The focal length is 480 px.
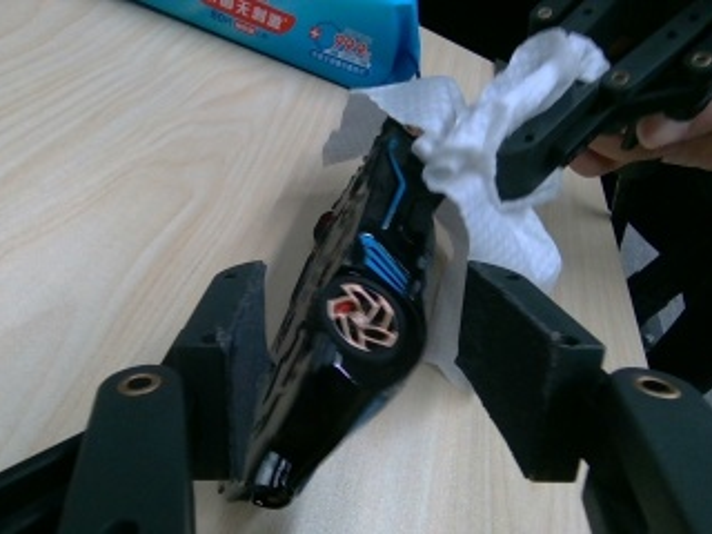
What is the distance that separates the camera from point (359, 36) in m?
0.293

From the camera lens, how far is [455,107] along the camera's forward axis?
0.156m

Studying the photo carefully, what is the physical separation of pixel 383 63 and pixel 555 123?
0.188 m

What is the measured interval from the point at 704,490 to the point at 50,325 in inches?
6.24

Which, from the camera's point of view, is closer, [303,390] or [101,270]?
[303,390]

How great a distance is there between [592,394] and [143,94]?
0.775 feet

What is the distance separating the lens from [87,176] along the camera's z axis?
185 mm

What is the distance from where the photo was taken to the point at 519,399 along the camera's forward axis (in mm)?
79

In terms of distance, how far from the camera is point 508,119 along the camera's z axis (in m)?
0.140

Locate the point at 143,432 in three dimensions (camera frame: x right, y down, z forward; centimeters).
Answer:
(-2.5, 2.0, 5.5)

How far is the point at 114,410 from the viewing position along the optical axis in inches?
2.31

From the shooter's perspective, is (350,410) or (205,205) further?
(205,205)

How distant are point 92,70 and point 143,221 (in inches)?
4.12

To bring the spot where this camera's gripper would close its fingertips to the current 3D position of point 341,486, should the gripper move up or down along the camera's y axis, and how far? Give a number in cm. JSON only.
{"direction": "down", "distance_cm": 5.9}

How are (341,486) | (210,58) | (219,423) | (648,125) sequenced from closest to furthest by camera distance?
(219,423) → (341,486) → (648,125) → (210,58)

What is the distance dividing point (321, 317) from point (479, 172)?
7.8cm

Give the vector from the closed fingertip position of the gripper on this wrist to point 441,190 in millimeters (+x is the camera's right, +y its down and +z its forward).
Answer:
(21, -28, 17)

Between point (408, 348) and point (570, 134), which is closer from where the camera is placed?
point (408, 348)

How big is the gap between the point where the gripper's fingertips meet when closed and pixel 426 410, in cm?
8.1

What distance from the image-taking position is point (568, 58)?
0.476 ft

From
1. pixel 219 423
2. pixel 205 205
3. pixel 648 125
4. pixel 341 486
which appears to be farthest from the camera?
pixel 205 205

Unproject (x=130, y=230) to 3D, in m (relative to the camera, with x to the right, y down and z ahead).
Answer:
(-0.086, -0.014, 0.177)

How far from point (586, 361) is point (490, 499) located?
0.113 m

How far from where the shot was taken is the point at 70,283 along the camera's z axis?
0.154 metres

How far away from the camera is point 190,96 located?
246 mm

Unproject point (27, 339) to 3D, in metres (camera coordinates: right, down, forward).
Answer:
(-0.098, 0.022, 0.137)

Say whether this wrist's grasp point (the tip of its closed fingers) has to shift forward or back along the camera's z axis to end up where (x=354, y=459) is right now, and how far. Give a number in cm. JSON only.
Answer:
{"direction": "forward", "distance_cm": 4.0}
